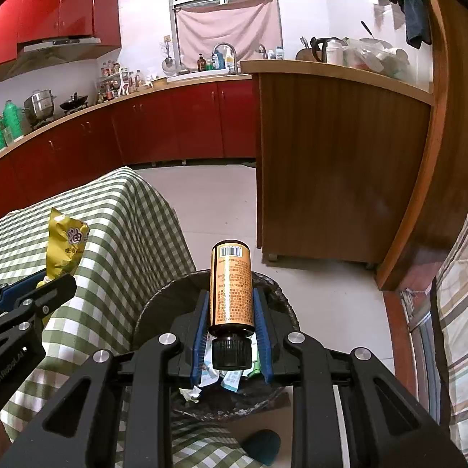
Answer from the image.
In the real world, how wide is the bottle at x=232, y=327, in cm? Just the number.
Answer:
2.1
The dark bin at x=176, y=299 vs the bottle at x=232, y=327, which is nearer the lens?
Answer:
bottle
